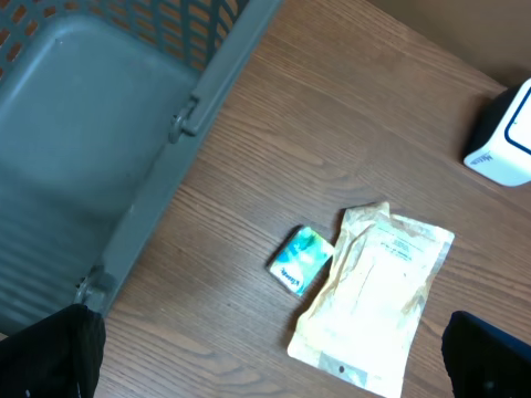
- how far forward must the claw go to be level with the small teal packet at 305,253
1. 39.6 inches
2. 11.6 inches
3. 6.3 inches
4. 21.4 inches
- 2
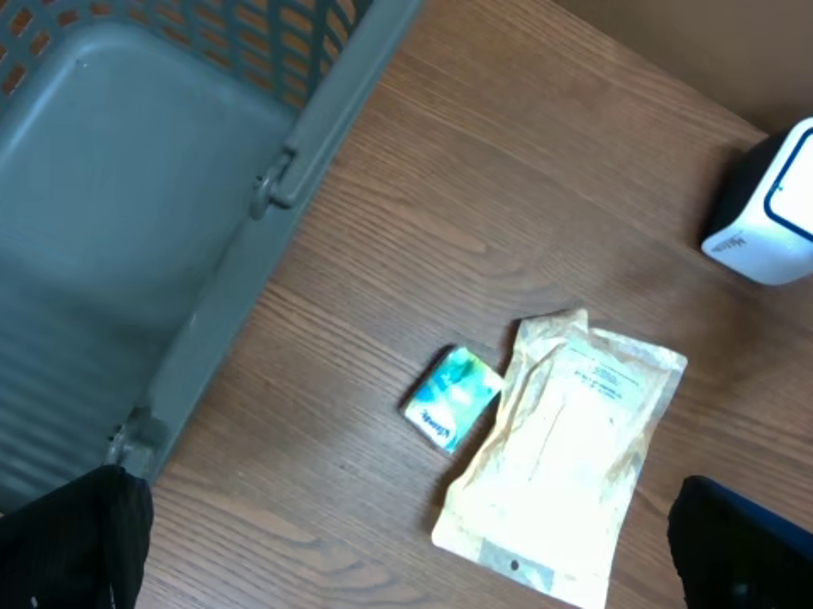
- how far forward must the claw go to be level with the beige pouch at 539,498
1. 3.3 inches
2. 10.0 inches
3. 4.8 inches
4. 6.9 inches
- 2
